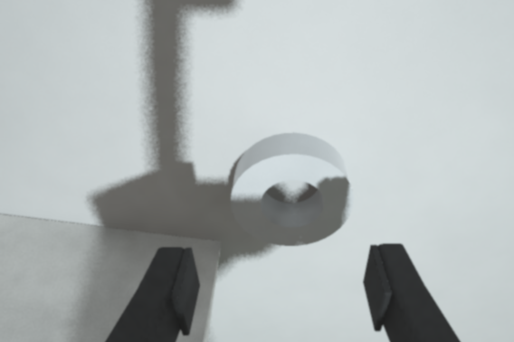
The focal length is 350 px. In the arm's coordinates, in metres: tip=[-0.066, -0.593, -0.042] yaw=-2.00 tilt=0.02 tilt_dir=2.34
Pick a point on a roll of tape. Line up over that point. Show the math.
Roll of tape: at (285, 165)
Spot straight below the gripper: (281, 176)
Offset right in the image: about 0.002 m
Offset up in the image: about 0.008 m
Image right, in the arm's axes = (cos(yaw), sin(yaw)) = (cos(-2.00), sin(-2.00)) = (-0.416, -0.909)
Image up, in the arm's axes = (-sin(yaw), cos(yaw)) = (0.909, -0.416)
Move = offset right * image right + offset up * image up = 0.002 * (-0.416, -0.909) + 0.008 * (0.909, -0.416) = (0.006, -0.005) m
Target = tip + move = (-0.066, -0.593) + (0.006, -0.005) = (-0.060, -0.598) m
Distance to move = sqrt(0.006^2 + (-0.005)^2) = 0.008 m
Lined up already (within 0.02 m)? 0.008 < 0.02, so yes
